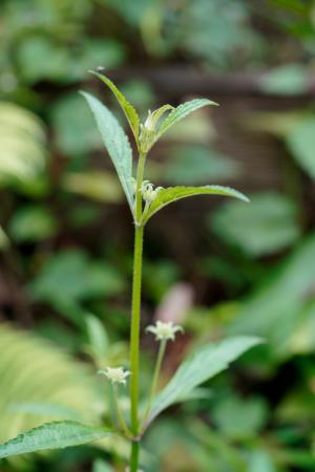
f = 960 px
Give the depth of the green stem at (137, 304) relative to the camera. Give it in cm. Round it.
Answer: 28 cm
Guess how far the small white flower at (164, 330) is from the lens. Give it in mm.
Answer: 315 mm
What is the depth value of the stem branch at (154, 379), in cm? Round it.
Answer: 30 cm
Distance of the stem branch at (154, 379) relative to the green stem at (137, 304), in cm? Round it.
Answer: 3 cm
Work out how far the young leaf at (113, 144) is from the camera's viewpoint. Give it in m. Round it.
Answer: 0.30 m
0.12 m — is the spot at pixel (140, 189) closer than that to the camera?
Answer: Nope
